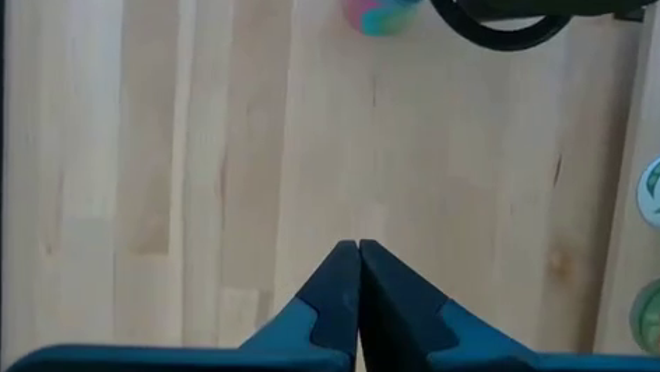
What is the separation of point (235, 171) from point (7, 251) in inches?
8.33

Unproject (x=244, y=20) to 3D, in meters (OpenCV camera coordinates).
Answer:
(-0.072, -0.139, 0.374)

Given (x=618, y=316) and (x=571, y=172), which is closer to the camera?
(x=618, y=316)

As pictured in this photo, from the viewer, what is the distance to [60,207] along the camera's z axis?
38.0 cm

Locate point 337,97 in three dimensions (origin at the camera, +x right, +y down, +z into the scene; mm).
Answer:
(6, -75, 384)

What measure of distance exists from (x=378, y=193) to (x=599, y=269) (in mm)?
208

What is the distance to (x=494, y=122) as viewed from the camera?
0.392 meters

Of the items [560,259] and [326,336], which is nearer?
[326,336]

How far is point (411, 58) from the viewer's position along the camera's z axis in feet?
1.259

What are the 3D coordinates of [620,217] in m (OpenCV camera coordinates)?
(0.230, 0.025, 0.365)

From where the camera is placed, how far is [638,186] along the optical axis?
1.170 feet

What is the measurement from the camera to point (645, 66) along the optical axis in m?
0.352

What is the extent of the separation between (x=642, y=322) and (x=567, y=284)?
0.210 feet

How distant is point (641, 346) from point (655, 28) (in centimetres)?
24.5

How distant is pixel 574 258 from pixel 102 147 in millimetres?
421

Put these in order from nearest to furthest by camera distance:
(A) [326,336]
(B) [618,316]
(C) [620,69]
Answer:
(A) [326,336] → (B) [618,316] → (C) [620,69]

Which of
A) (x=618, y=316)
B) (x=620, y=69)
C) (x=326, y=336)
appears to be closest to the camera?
(x=326, y=336)

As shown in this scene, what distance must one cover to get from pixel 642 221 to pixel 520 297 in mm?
113

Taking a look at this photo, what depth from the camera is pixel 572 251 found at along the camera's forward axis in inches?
15.96

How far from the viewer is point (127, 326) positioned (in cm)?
39.2

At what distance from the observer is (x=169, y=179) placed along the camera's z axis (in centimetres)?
38.3

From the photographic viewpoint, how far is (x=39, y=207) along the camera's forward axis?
37.9cm
